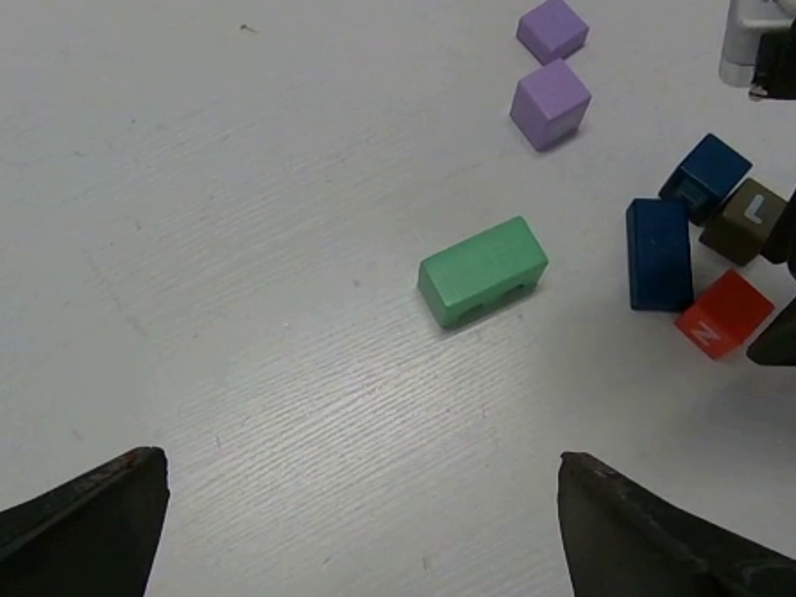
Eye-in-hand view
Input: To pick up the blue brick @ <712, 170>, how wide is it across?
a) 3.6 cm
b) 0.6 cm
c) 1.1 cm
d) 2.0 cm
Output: a
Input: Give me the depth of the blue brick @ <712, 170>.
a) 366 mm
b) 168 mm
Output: a
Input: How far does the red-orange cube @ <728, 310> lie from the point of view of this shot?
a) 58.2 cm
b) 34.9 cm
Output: b
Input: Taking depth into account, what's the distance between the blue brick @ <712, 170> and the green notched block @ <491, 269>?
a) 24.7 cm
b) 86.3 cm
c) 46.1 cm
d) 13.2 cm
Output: d
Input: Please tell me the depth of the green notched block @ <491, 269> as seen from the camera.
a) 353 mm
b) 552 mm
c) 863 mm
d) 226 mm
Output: a
